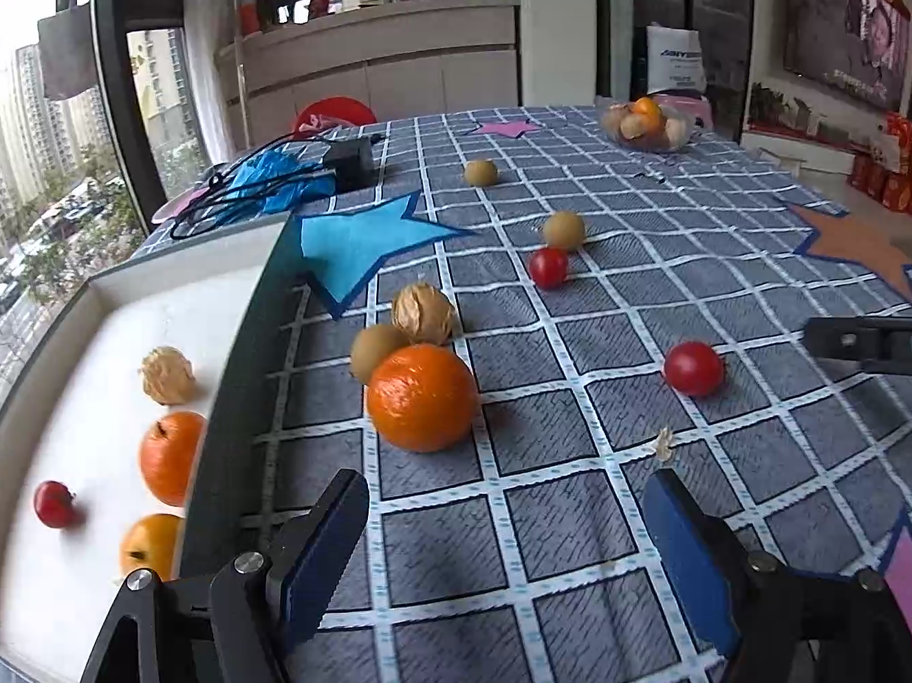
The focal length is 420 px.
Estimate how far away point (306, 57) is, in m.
1.100
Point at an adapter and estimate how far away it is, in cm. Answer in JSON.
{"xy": [353, 163], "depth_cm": 33.8}
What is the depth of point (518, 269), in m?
0.237
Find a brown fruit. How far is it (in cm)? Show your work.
Location: (373, 352)
Opposite edges: (350, 370), (396, 327)
Size in the image = √((396 - 350)² + (370 - 327)²) = 63 px
Actual size ≈ 2.6 cm
Depth = focal length · actual size / size in the image = 420 · 2.6 / 63 = 17.3 cm
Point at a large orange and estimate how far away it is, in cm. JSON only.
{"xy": [421, 396], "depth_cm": 13.3}
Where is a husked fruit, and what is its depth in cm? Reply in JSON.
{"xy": [421, 311], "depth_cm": 18.0}
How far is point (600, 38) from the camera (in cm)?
123.1
